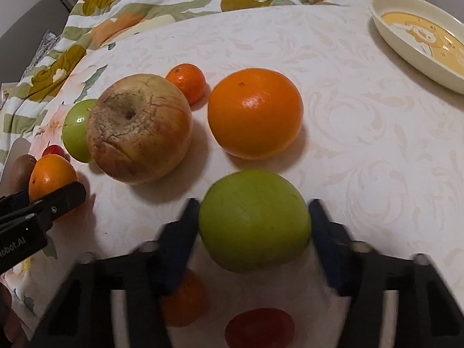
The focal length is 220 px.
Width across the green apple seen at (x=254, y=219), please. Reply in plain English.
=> The real-world width of the green apple seen at (x=254, y=219) is close to 5.0 cm.
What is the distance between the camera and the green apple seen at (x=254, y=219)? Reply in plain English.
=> The distance from the camera to the green apple seen at (x=254, y=219) is 8.4 cm.
